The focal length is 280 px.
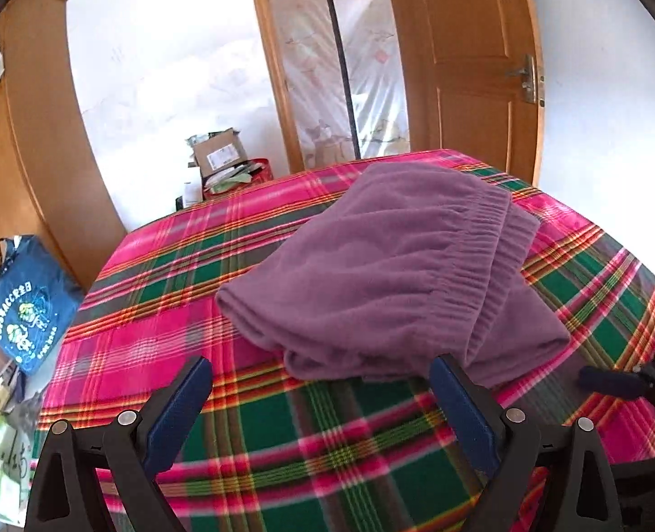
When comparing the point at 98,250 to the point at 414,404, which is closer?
the point at 414,404

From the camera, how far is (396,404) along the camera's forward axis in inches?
6.68

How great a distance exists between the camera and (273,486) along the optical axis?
0.132m

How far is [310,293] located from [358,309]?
44 millimetres

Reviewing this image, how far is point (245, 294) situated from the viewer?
233mm

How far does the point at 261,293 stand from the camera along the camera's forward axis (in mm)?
230

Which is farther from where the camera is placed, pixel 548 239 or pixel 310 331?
pixel 548 239

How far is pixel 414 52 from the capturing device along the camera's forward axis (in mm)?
1193

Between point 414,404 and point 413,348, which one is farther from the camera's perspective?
point 414,404

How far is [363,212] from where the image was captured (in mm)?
242

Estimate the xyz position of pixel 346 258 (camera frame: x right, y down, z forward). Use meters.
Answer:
(0.015, -0.006, 0.216)

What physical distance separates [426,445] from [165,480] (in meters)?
0.186

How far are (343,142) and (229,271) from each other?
4.971ft

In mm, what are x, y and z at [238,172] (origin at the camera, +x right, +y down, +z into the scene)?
(-375, -400, 1104)

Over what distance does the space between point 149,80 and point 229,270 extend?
1.227m

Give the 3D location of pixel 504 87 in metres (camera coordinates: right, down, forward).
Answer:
(0.659, -0.676, 0.729)

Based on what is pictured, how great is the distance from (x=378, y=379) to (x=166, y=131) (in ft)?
4.470

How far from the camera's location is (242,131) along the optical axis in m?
1.162

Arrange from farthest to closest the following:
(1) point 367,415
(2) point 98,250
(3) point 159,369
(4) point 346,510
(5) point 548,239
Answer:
(2) point 98,250
(5) point 548,239
(3) point 159,369
(1) point 367,415
(4) point 346,510

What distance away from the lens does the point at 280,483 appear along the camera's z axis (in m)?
0.134

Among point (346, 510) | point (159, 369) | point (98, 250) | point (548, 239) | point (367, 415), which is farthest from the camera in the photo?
point (98, 250)

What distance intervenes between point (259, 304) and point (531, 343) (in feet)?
0.686

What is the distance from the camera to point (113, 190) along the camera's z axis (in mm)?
1079
